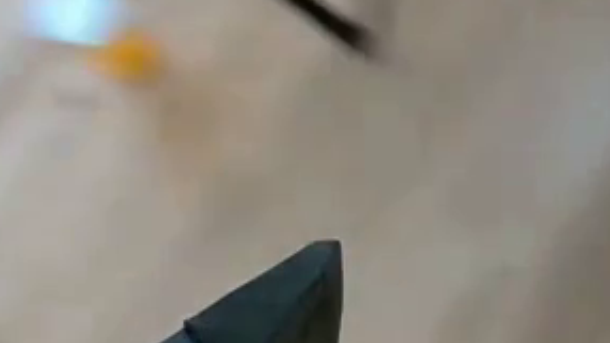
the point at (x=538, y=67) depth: 32.5 cm
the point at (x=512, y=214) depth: 31.6 cm
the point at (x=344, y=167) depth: 32.8 cm
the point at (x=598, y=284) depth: 30.7 cm
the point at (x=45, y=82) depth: 34.7 cm
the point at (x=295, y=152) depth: 33.2 cm
